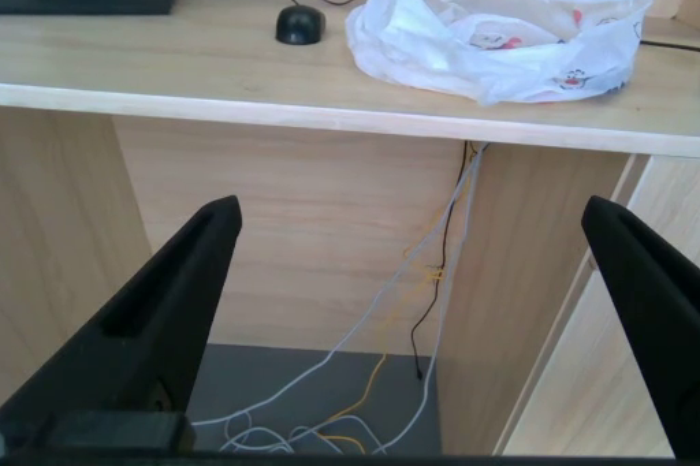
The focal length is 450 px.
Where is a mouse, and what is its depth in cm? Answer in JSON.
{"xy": [300, 26], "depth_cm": 49.6}
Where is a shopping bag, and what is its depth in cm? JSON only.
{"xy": [506, 36], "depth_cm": 50.3}
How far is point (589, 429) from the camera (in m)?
0.632
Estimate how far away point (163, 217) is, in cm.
103.0
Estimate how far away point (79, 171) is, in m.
0.808
